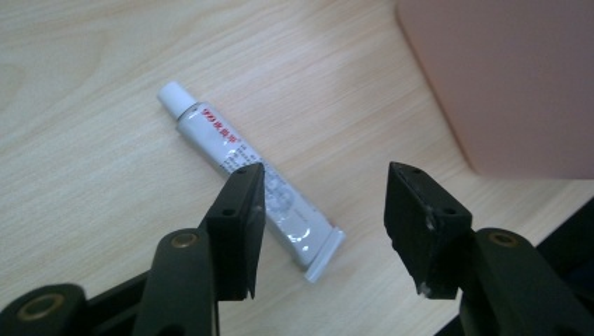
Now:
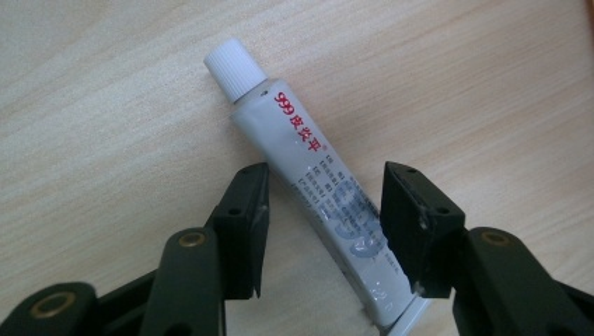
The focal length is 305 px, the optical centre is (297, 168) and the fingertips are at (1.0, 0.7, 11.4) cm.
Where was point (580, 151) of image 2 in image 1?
[429, 133]
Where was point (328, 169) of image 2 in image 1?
[243, 154]
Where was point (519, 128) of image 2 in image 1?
[382, 120]
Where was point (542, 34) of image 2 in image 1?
[385, 62]
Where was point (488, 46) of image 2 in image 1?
[351, 71]
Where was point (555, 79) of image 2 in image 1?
[400, 88]
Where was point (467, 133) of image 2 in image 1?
[347, 126]
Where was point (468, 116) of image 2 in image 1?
[346, 115]
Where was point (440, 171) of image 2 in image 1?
[332, 153]
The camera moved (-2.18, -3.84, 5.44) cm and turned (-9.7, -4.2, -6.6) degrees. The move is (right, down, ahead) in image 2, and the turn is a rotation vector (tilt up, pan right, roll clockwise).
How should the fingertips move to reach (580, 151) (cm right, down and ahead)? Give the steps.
In image 1: (429, 133)
Lens distortion: small
With the camera's turn undone = (429, 133) rotated by (9.7, 4.2, 6.6) degrees = (468, 95)
Parallax in x = 468 - 580 = -112 px
Pixels from centre = 468 - 297 = 171 px
Depth = (focal length * move right - pixels from centre * move ahead) / parallax = (305 * (-2.18) - 171 * 5.44) / (-112) = (-664.9 - 930.24) / (-112) = -1595.14 / (-112) = 14.2 cm
Right of the camera = (x - centre x) * depth / focal length = (580 - 297) * 14.2 / 305 = 13.2 cm
Down from the camera = (y - centre y) * depth / focal length = (151 - 168) * 14.2 / 305 = -0.8 cm
Offset = (right, down, depth) - fingertips = (13.2, -0.8, 14.2) - (1.0, 0.7, 11.4) = (12.2, -1.5, 2.8) cm
If I closed now, would that point be between the fingertips? no
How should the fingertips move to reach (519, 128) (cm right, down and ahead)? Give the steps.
In image 1: (382, 120)
Lens distortion: small
With the camera's turn undone = (382, 120) rotated by (9.7, 4.2, 6.6) degrees = (419, 76)
Parallax in x = 419 - 519 = -100 px
Pixels from centre = 419 - 297 = 122 px
Depth = (focal length * move right - pixels from centre * move ahead) / parallax = (305 * (-2.18) - 122 * 5.44) / (-100) = (-664.9 - 663.68) / (-100) = -1328.58 / (-100) = 13.3 cm
Right of the camera = (x - centre x) * depth / focal length = (519 - 297) * 13.3 / 305 = 9.7 cm
Down from the camera = (y - centre y) * depth / focal length = (128 - 168) * 13.3 / 305 = -1.7 cm
Offset = (right, down, depth) - fingertips = (9.7, -1.7, 13.3) - (1.0, 0.7, 11.4) = (8.7, -2.4, 1.9) cm
If I closed now, would that point be between the fingertips? no
